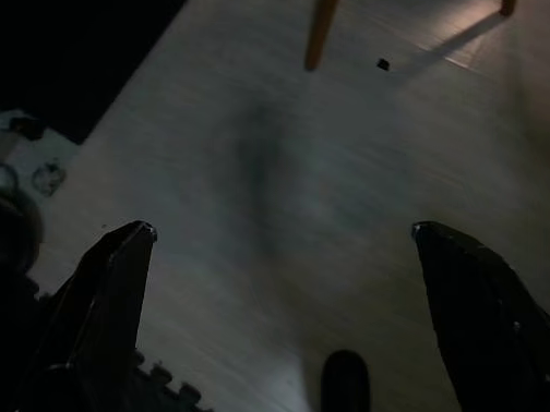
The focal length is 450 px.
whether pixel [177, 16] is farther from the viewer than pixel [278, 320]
Yes.
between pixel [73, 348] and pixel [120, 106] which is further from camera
Pixel [120, 106].
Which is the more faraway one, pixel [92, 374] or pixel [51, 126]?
Pixel [51, 126].
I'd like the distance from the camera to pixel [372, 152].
76.8 centimetres.
